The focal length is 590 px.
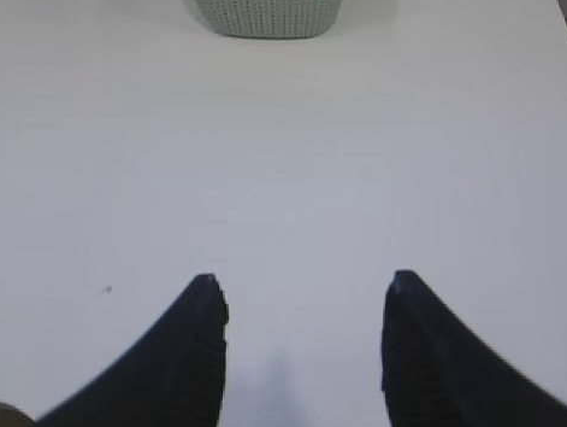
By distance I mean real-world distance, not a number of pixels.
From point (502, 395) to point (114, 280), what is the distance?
1.224 feet

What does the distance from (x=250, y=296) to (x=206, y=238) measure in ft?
0.186

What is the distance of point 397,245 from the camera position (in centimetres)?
42.7

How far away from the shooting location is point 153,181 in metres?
0.462

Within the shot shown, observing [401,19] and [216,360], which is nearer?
[216,360]

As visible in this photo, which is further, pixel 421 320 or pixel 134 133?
pixel 134 133

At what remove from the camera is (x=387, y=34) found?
1.776 feet

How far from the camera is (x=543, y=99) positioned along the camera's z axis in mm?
494

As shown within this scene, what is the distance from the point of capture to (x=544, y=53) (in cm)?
52.1

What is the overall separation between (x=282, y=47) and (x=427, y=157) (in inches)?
6.83

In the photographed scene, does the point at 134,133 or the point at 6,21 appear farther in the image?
the point at 6,21

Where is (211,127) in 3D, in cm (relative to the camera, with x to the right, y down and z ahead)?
(-6.0, -7.1, 48.9)

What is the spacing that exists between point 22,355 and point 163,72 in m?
0.256

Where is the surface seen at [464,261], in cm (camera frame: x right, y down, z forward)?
(12.8, 3.4, 41.9)

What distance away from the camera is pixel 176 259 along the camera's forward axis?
1.401 feet

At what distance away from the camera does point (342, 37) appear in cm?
54.0

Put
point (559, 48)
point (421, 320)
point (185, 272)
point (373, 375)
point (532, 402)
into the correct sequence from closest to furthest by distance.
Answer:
1. point (532, 402)
2. point (421, 320)
3. point (373, 375)
4. point (185, 272)
5. point (559, 48)

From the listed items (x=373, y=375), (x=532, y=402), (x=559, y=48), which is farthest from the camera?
(x=559, y=48)

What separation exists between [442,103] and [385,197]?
111 mm

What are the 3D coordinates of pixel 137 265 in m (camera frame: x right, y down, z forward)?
(-0.102, 0.036, 0.425)

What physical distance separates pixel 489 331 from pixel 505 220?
88mm

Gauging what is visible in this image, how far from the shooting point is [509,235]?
0.428 metres

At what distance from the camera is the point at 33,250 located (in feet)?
1.425
